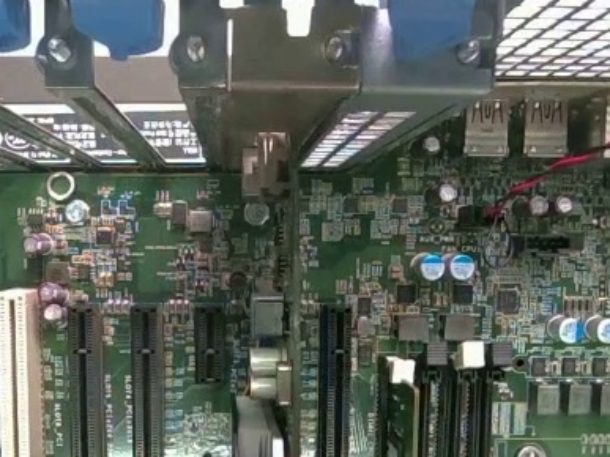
How far does the camera sit from point (416,5)?
The depth is 8.6 cm.
Depth estimate for the green motherboard at (519,267), please.
The camera is 21.3 cm from the green motherboard at (519,267).
Tell me the distance from the viewpoint to point (588,14).
Depth: 12.6 cm.
